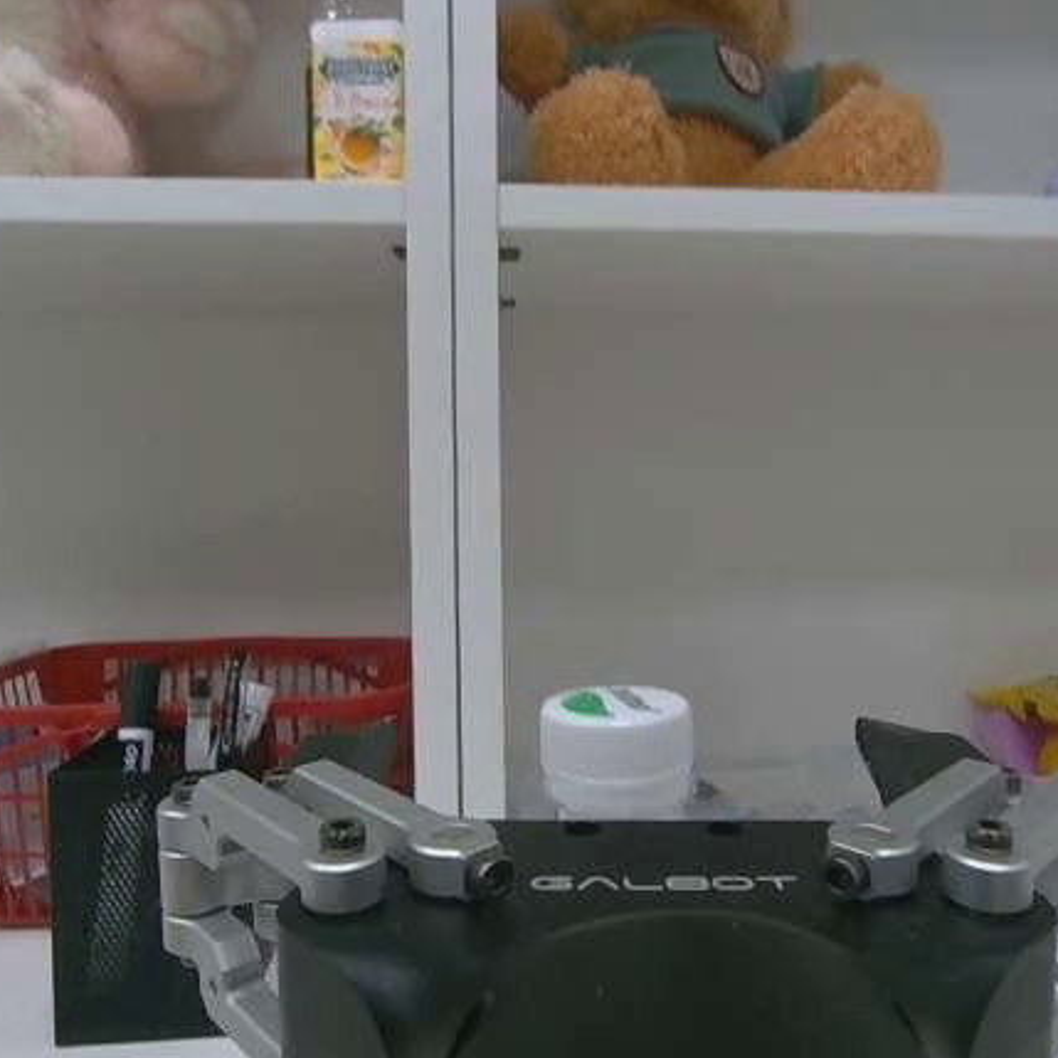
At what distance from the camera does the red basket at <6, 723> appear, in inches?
approximately 17.6 inches
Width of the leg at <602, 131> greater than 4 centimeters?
yes
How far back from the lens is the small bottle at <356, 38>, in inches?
approximately 16.6 inches
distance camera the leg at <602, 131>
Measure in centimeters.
approximately 41.2 centimeters
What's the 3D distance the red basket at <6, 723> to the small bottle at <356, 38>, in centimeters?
approximately 35.3 centimeters
